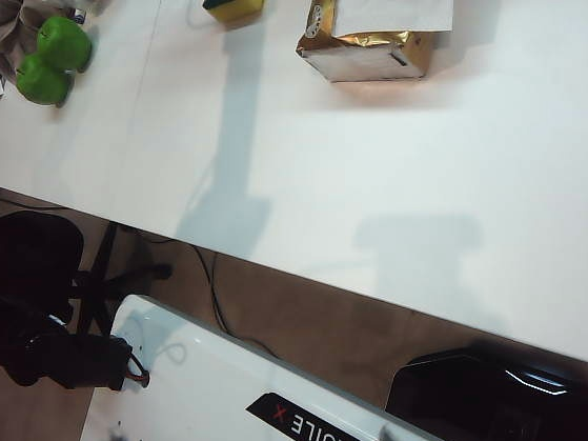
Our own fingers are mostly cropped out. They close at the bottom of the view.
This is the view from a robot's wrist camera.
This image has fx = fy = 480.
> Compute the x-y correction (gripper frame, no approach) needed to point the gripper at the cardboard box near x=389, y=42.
right 6.6 cm, up 3.0 cm
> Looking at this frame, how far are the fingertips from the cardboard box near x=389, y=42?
about 31.6 cm
